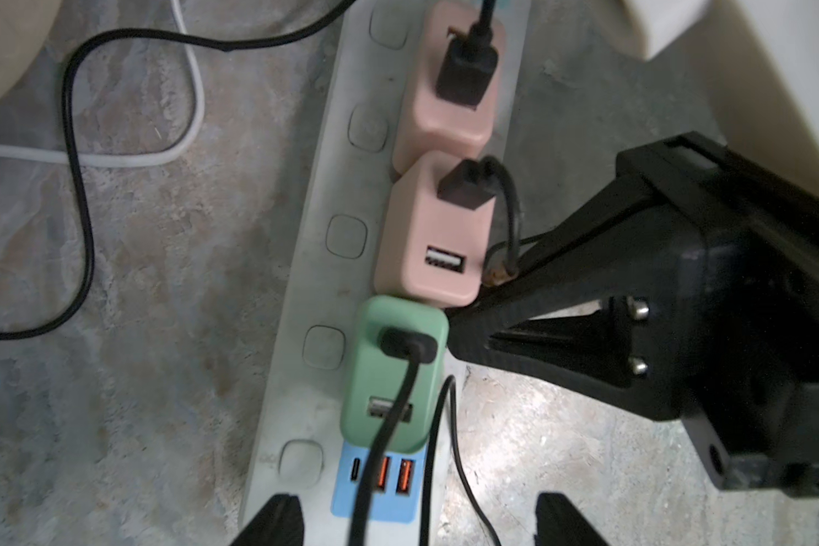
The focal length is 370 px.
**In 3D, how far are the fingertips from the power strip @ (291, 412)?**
6.7 centimetres

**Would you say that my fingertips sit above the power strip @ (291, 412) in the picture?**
no

